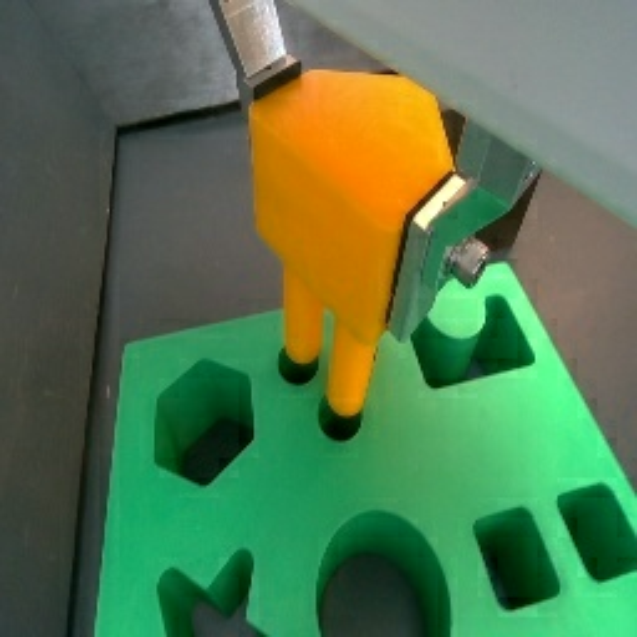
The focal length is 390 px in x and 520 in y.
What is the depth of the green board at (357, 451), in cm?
18.4
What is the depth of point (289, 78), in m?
0.135
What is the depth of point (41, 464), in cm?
21.1
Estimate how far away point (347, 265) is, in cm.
13.2
